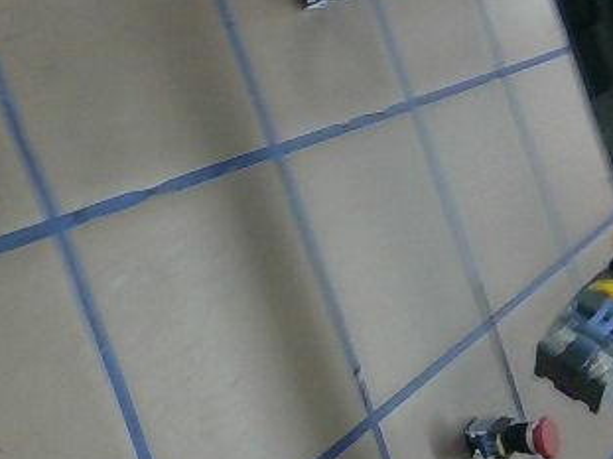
**Point x=436, y=306 is further than point x=54, y=56 by how much? I need it in centimetres.**
The front-to-back separation from point x=54, y=56 back to point x=436, y=306 is 30.6 centimetres.

**Point x=389, y=44 is further than point x=85, y=353 by how much? I need it in centimetres.**
The front-to-back separation from point x=85, y=353 back to point x=389, y=44 is 36.4 centimetres.

**Point x=438, y=371 is further than point x=204, y=448 by how much? I need it in centimetres.**
The front-to-back separation from point x=204, y=448 back to point x=438, y=371 is 25.5 centimetres.

**Give the depth of point x=448, y=456 relative to the camera. I need it in centimetres.**
Judging by eye, point x=448, y=456 is 85.5 centimetres from the camera.

**Report the point-to-point distance between point x=436, y=306 and point x=54, y=56. I need it in centimetres.**
Point x=54, y=56 lies at a distance from point x=436, y=306 of about 45.9 centimetres.

**How far is point x=204, y=448 away from point x=85, y=353? I need it in centimetres.**
The estimated distance from point x=85, y=353 to point x=204, y=448 is 11.7 centimetres.

